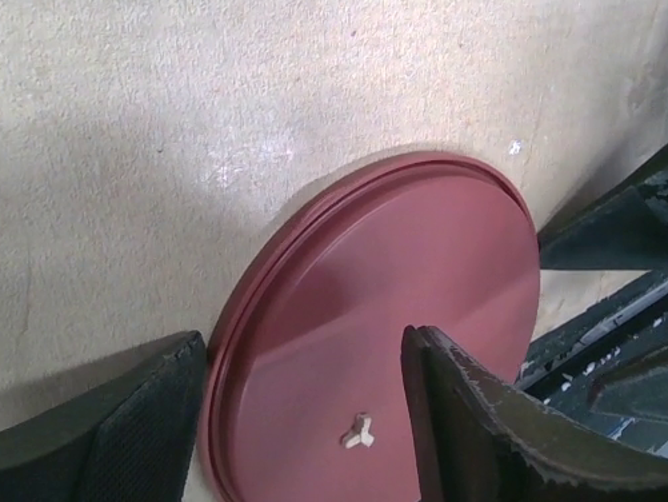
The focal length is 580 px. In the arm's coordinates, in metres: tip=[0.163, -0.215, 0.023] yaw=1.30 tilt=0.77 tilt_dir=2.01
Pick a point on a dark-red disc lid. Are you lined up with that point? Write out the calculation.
Dark-red disc lid: pixel (407, 248)
Going straight down, the gripper lands at: (292, 315)
Gap right in the image ≈ 0.040 m
Gap up in the image ≈ 0.010 m
Image right, in the arm's axes = (cos(yaw), sin(yaw)) = (cos(1.30), sin(1.30)) = (0.267, 0.964)
Image up, in the arm's axes = (-sin(yaw), cos(yaw)) = (-0.964, 0.267)
Move = gap right × image right + gap up × image up = 0.040 × (0.267, 0.964) + 0.010 × (-0.964, 0.267) = (0.001, 0.041) m
Target = tip + move = (0.163, -0.215) + (0.001, 0.041) = (0.164, -0.174) m
Distance to move = √(0.001² + 0.041²) = 0.041 m
Lined up (within 0.02 m)? 0.041 ≥ 0.02, so no
